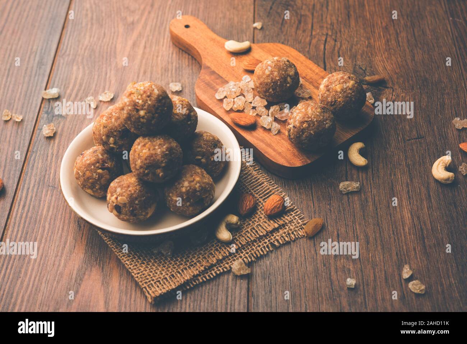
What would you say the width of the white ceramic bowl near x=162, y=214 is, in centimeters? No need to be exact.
Roughly 15 cm.

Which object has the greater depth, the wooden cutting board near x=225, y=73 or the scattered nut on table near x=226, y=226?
The wooden cutting board.

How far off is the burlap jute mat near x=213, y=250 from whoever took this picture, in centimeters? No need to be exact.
Roughly 55 cm.

